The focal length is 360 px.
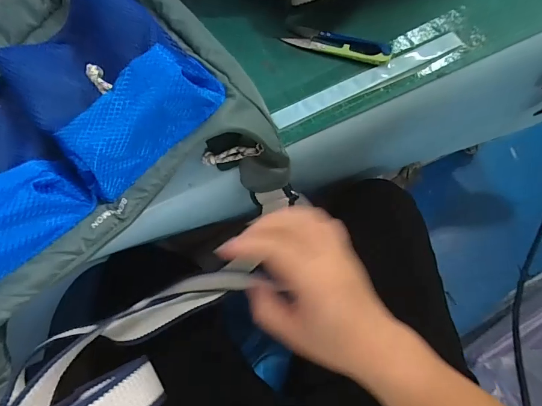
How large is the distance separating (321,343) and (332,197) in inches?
13.88

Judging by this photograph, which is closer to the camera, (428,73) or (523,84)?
(428,73)

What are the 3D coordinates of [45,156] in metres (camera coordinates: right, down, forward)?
(-0.184, -0.038, 0.293)

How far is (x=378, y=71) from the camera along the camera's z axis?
363 millimetres

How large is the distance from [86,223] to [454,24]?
40.5 cm

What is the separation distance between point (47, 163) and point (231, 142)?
15.5cm

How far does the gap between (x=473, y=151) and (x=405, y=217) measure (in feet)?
2.409

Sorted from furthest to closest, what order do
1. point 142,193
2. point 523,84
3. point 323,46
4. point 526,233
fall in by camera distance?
1. point 526,233
2. point 523,84
3. point 323,46
4. point 142,193

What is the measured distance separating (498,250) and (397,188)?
0.710 m

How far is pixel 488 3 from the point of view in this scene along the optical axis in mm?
389

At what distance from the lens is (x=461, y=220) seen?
1.091 metres

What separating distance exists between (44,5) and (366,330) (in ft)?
1.344

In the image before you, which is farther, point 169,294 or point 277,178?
point 169,294

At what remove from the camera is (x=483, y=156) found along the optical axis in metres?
1.193

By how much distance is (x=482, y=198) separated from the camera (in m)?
1.037

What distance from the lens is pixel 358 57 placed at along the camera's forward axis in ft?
1.213

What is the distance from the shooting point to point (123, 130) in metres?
0.276

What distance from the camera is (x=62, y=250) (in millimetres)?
280

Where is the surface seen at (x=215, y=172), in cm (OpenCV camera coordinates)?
(-5.3, -2.9, 34.0)

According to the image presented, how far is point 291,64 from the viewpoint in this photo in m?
0.378

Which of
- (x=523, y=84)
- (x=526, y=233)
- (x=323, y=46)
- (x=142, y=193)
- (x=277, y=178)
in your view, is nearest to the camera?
(x=142, y=193)

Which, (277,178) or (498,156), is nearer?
(277,178)

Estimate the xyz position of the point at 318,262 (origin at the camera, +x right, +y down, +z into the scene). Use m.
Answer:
(0.034, 0.042, 0.255)
